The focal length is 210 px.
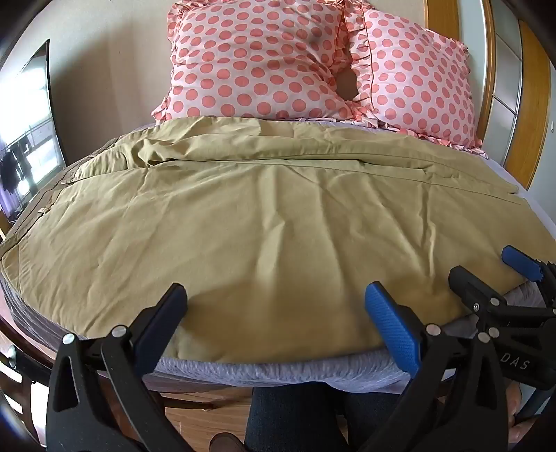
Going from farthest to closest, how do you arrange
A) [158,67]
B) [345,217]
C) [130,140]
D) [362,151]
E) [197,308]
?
1. [158,67]
2. [130,140]
3. [362,151]
4. [345,217]
5. [197,308]

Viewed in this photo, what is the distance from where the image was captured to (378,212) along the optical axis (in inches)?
6.71

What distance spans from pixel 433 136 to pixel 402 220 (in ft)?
1.43

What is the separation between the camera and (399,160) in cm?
23.6

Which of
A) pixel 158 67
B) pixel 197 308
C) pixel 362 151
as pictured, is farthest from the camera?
pixel 158 67

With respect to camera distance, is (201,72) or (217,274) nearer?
(217,274)

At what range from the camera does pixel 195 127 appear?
34.4 centimetres

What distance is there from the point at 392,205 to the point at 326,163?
93mm

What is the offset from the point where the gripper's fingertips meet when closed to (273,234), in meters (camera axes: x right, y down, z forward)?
(-0.002, -0.029, 0.021)

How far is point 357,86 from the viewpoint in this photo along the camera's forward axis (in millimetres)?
454

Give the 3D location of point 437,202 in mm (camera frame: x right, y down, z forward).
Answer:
(177, -27, 186)

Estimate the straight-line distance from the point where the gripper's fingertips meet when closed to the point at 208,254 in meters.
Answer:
0.05

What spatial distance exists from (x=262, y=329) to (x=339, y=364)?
0.04m

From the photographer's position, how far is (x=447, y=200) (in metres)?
0.19

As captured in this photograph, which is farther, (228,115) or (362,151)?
(228,115)

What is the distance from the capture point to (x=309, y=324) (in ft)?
0.33

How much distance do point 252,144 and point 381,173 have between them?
6.06 inches

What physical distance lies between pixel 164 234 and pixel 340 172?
0.605 ft

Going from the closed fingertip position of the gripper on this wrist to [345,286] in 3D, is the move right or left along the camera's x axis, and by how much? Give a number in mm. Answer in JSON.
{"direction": "right", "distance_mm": 40}

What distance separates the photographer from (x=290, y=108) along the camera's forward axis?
0.39 m

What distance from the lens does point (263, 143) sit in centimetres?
22.9

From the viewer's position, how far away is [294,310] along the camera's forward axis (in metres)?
0.11

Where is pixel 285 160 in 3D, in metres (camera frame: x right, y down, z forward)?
(0.010, -0.077, 0.239)

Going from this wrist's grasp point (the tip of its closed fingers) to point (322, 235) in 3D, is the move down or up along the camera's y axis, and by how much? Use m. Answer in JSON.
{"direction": "up", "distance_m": 0.028}

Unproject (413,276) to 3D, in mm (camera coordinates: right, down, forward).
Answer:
(91, 33, 119)

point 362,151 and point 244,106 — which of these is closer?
point 362,151

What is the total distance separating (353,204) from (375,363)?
0.13 metres
